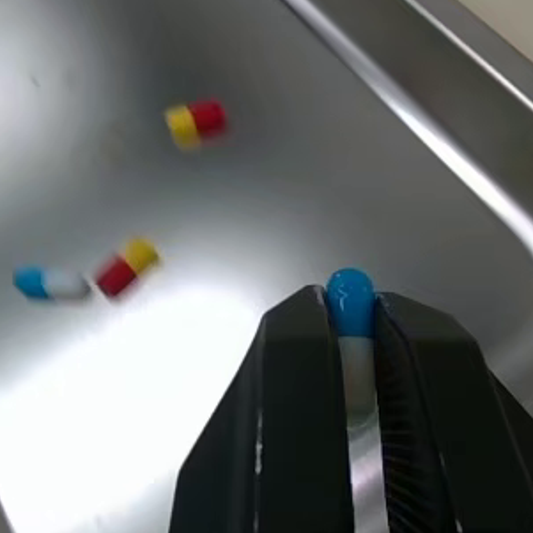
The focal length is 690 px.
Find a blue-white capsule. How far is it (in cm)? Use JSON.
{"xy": [41, 284], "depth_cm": 20.7}
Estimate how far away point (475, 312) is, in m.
0.189
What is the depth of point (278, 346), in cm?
7.8
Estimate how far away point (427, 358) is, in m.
0.076
